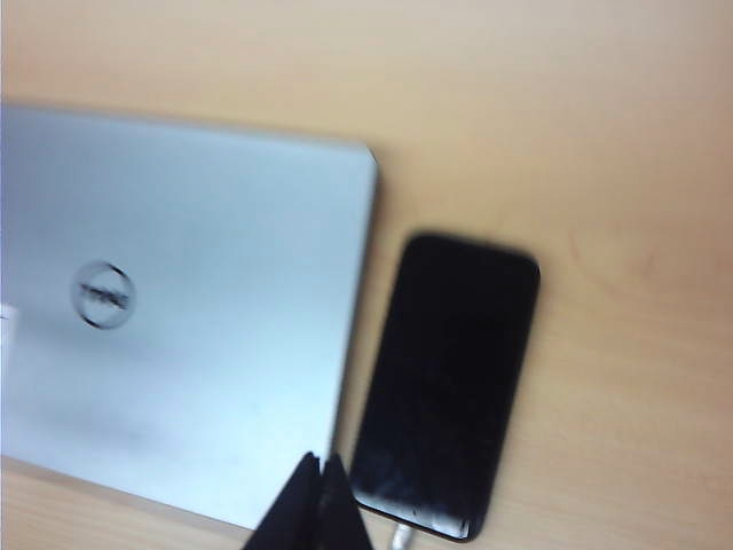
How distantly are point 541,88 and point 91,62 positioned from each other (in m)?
0.30

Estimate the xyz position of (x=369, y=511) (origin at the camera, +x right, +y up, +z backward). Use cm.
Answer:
(-0.2, -13.7, -30.0)

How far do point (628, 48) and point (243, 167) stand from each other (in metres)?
0.23

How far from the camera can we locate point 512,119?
306mm

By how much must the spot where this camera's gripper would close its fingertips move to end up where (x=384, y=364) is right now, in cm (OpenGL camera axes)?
(1.5, -1.6, -20.7)

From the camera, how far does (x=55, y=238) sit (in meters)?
0.34

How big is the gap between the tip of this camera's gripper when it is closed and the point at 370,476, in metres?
0.22

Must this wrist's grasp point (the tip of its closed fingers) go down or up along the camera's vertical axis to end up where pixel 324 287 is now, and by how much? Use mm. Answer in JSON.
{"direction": "up", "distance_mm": 29}

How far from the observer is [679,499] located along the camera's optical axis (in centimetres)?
27.8

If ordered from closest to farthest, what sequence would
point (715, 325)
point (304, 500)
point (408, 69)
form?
point (304, 500), point (715, 325), point (408, 69)

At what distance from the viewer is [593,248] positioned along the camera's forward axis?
0.29m

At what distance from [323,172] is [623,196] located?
0.559ft

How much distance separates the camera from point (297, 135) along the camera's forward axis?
333mm

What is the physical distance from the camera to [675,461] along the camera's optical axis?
27.9 cm

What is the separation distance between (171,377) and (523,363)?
8.29 inches

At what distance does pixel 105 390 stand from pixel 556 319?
0.906 ft

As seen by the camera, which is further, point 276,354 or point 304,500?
point 276,354

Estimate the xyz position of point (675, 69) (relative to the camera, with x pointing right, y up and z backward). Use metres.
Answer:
(0.167, 0.113, -0.289)

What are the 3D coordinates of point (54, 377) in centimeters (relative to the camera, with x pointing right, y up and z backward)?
(-20.4, -6.7, -33.4)

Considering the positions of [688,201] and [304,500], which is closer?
[304,500]

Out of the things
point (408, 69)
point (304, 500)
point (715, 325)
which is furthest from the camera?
point (408, 69)

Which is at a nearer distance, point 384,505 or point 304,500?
point 304,500

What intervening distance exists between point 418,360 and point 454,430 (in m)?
0.04

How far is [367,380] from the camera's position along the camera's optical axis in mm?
313

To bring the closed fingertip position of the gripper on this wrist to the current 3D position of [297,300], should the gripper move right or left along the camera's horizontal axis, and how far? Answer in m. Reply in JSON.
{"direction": "left", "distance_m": 0.036}

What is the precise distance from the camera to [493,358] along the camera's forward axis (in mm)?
290

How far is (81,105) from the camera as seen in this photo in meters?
0.36
